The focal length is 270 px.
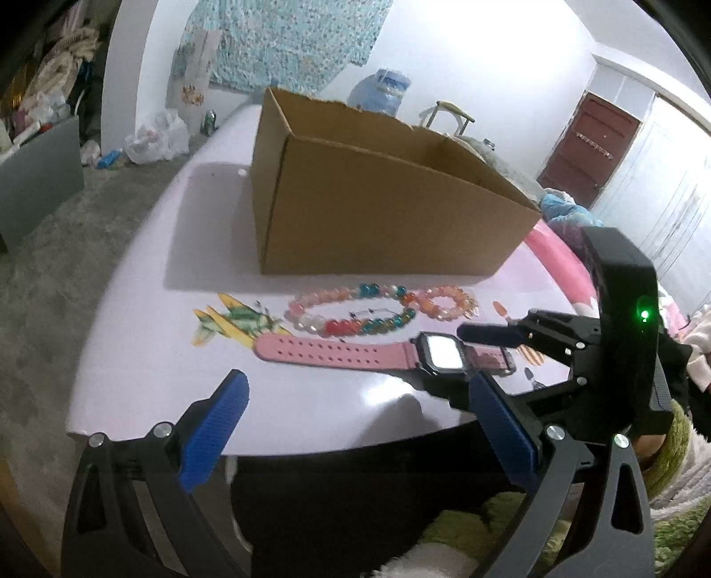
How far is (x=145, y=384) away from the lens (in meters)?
0.124

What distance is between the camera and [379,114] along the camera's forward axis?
0.313m

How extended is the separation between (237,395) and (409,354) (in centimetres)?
13.9

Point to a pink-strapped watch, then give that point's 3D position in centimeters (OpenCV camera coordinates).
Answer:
[338, 354], at (-1.2, 3.7, 18.9)

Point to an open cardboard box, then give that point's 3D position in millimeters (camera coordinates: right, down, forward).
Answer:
(378, 213), at (17, -65, 196)

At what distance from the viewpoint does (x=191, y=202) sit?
0.786ft

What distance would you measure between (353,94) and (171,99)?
1.290 meters

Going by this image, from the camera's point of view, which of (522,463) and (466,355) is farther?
(466,355)

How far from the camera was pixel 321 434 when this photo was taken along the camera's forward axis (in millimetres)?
150

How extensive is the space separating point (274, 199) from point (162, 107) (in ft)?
6.278

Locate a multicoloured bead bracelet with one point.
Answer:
(338, 328)

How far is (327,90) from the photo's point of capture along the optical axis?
1506 mm

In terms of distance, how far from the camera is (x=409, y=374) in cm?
20.0

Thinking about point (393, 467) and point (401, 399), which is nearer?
point (393, 467)

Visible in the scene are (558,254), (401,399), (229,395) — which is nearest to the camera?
(229,395)

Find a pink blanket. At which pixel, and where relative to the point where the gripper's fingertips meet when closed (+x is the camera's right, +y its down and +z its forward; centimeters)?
[560, 262], offset (40.8, -11.4, 30.3)

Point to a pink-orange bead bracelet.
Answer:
[427, 306]

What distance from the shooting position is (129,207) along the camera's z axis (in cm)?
78.9

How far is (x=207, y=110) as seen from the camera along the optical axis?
1352 millimetres

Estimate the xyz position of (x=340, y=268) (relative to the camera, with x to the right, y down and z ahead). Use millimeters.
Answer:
(-14, -28, 236)

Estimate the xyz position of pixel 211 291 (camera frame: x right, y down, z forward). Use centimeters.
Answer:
(-10.7, -0.8, 18.4)

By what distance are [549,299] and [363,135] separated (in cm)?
38.2

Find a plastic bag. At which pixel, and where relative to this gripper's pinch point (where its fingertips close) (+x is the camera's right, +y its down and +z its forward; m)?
(156, 137), offset (-1.052, -0.898, 0.833)
